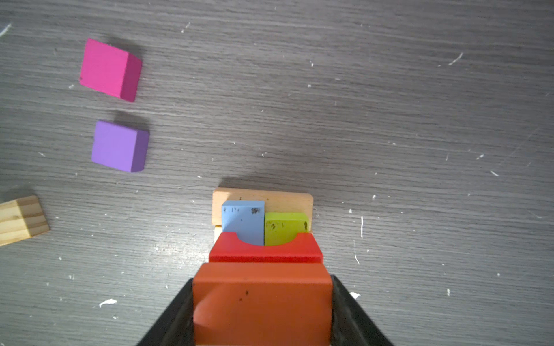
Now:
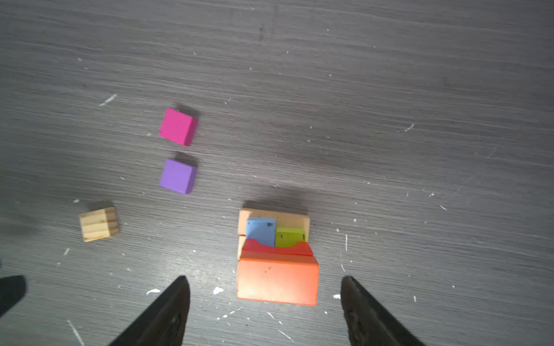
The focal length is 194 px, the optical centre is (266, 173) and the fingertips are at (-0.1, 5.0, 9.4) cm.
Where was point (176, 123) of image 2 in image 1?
[105, 65]
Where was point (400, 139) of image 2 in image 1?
[442, 77]
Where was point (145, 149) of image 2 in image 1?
[70, 110]
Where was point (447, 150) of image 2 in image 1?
[506, 92]
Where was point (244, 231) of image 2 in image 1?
[220, 221]
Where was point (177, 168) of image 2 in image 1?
[114, 135]
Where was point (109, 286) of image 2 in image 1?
[48, 299]
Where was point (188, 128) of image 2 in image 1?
[124, 71]
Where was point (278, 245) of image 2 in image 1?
[268, 241]
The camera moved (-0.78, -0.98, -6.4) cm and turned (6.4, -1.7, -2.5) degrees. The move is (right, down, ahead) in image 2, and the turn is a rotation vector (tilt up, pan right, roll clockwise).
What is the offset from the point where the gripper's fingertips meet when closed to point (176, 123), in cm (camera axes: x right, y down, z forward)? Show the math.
Same point in image 1: (105, 65)
Lens distortion: small
Corrected for the turn = (105, 65) rotated by (-6.4, 1.7, 2.5) degrees = (127, 88)
Parallax in x = 127 − 176 = -49 px
Pixels from centre = 127 − 266 = -139 px
Depth = (focal length × move right − pixels from centre × move ahead) / parallax = (194 × (-0.78) − (-139) × (-6.4)) / (-49) = (-151.32 − 889.6) / (-49) = -1040.92 / (-49) = 21.2 cm
Right of the camera ≈ -9.8 cm
Down from the camera ≈ -5.1 cm
Offset = (right, down, depth) − fingertips = (-9.8, -5.1, 21.2) − (-0.1, 5.0, 9.4) = (-9.7, -10.1, 11.8) cm
If I closed now, would that point be between the fingertips? no
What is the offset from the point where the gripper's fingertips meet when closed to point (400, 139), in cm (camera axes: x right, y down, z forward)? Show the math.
Same point in image 1: (442, 77)
Lens distortion: small
Corrected for the turn = (442, 77) rotated by (-6.4, 1.7, 2.5) degrees = (448, 108)
Parallax in x = 448 − 400 = 48 px
Pixels from centre = 448 − 266 = 182 px
Depth = (focal length × move right − pixels from centre × move ahead) / parallax = (194 × (-0.78) − 182 × (-6.4)) / 48 = (-151.32 − (-1164.8)) / 48 = 1013.48 / 48 = 21.1 cm
Right of the camera ≈ 14.8 cm
Down from the camera ≈ -3.5 cm
Offset = (right, down, depth) − fingertips = (14.8, -3.5, 21.1) − (-0.1, 5.0, 9.4) = (14.9, -8.5, 11.7) cm
If I closed now, would that point be between the fingertips? no
